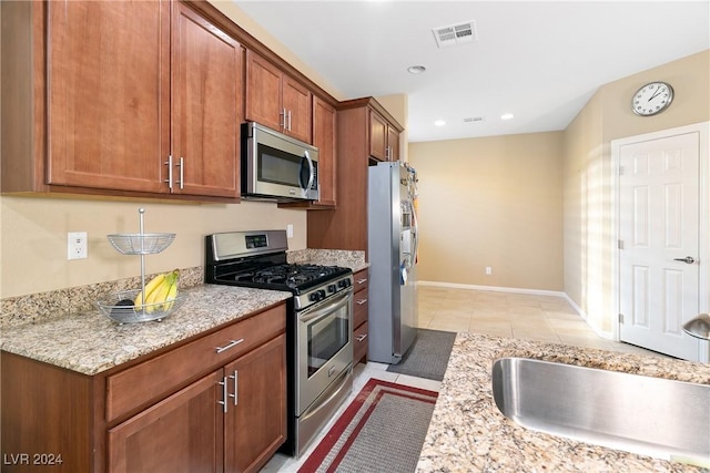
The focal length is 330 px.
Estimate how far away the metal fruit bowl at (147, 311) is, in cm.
127.2
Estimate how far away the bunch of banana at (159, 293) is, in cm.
133.5
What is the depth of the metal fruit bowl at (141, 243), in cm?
140.0
